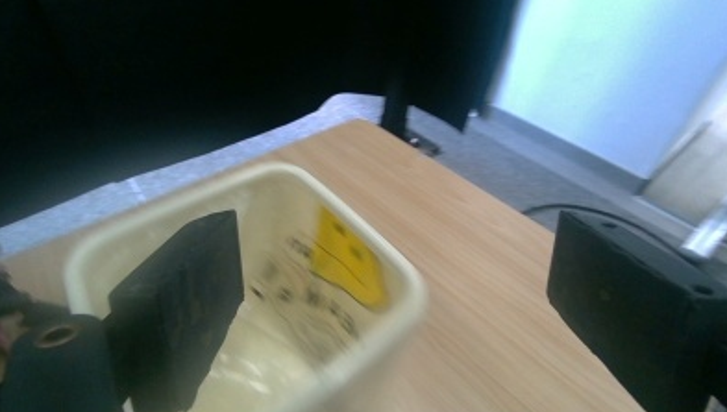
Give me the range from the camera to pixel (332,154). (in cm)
Estimated at 56.6 cm.
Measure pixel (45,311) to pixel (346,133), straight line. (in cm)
~42.0 cm
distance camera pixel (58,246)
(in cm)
I'd say 40.0 cm.
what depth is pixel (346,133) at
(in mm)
610 mm or so.
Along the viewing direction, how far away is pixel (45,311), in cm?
31.7 cm from the camera.
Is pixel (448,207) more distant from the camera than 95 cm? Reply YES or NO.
NO
